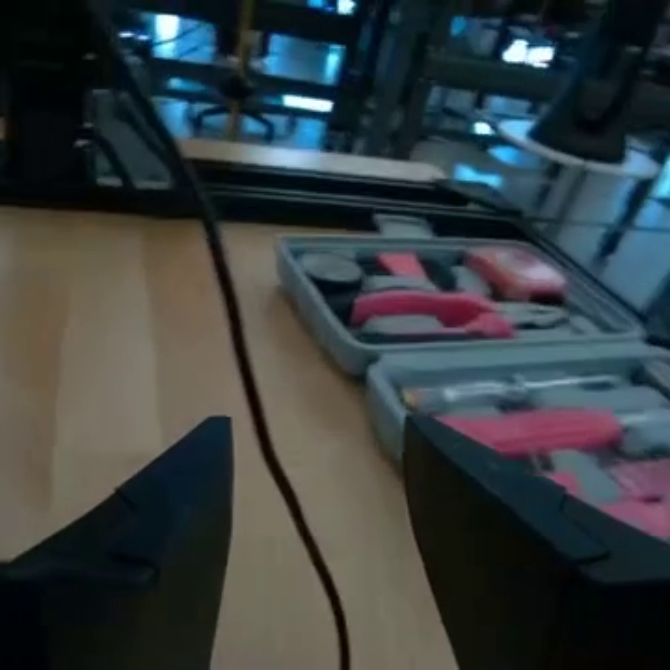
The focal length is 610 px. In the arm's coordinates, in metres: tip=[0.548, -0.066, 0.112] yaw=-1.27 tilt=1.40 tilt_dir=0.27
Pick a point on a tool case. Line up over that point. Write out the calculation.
Tool case: pixel (536, 393)
Going straight down, the gripper lands: below the image
Error right in the image: about 0.138 m
Error up in the image: about 0.153 m
Image right, in the arm's axes = (cos(yaw), sin(yaw)) = (cos(-1.27), sin(-1.27)) = (0.296, -0.955)
Image up, in the arm's axes = (-sin(yaw), cos(yaw)) = (0.955, 0.296)
Move = error right * image right + error up * image up = 0.138 * (0.296, -0.955) + 0.153 * (0.955, 0.296) = (0.187, -0.087) m
Goal = tip + move = (0.548, -0.066) + (0.187, -0.087) = (0.735, -0.153) m
Distance to move = sqrt(0.187^2 + (-0.087)^2) = 0.206 m
Lined up before moving (within 0.02 m)? 0.206 >= 0.02, so no
